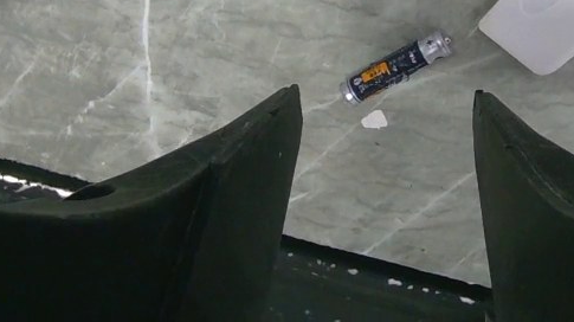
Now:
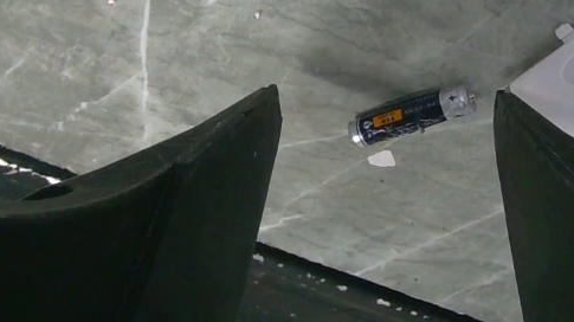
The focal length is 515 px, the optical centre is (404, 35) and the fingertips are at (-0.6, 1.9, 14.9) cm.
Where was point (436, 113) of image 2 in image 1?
[417, 59]
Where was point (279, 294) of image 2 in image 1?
[291, 288]
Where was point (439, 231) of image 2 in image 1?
[437, 191]
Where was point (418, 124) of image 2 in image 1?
[403, 72]
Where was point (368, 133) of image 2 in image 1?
[359, 88]
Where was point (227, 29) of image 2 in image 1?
[221, 6]
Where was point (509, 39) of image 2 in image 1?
out of view
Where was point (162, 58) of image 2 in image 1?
[163, 44]
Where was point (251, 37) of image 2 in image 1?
[243, 11]
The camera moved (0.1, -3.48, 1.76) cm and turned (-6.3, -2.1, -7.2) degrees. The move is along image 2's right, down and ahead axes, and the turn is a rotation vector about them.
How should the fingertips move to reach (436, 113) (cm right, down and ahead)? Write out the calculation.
Match in image 1: (417, 59)
Lens distortion: small
With the camera's turn undone = (417, 59) rotated by (6.3, 2.1, 7.2) degrees = (436, 5)
Shift in y = 5 - 113 = -108 px
Pixels from centre = 5 - 35 = -30 px
Depth = (focal length * move down - pixels from centre * move ahead) / shift = (515 * (-3.48) - (-30) * 1.76) / (-108) = (-1792.2 - (-52.8)) / (-108) = -1739.4 / (-108) = 16.1 cm
Right of the camera = (x - centre x) * depth / focal length = (436 - 404) * 16.1 / 515 = 1.0 cm
Down from the camera = (y - centre y) * depth / focal length = (113 - 35) * 16.1 / 515 = 2.4 cm
From the fingertips = (right, down, depth) - fingertips = (1.0, 2.4, 16.1) - (-0.6, 1.9, 14.9) = (1.6, 0.5, 1.2) cm
Would the fingertips close on that exact spot? maybe
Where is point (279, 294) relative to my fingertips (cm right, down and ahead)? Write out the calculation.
Match in image 1: (291, 288)
Lens distortion: small
With the camera's turn undone = (291, 288) rotated by (6.3, 2.1, 7.2) degrees = (289, 206)
Shift in y = 206 - 294 = -88 px
Pixels from centre = 206 - 35 = 171 px
Depth = (focal length * move down - pixels from centre * move ahead) / shift = (515 * (-3.48) - 171 * 1.76) / (-88) = (-1792.2 - 300.96) / (-88) = -2093.16 / (-88) = 23.8 cm
Right of the camera = (x - centre x) * depth / focal length = (279 - 404) * 23.8 / 515 = -5.8 cm
Down from the camera = (y - centre y) * depth / focal length = (294 - 35) * 23.8 / 515 = 12.0 cm
From the fingertips = (right, down, depth) - fingertips = (-5.8, 12.0, 23.8) - (-0.6, 1.9, 14.9) = (-5.2, 10.1, 8.9) cm
Would the fingertips close on that exact spot? no
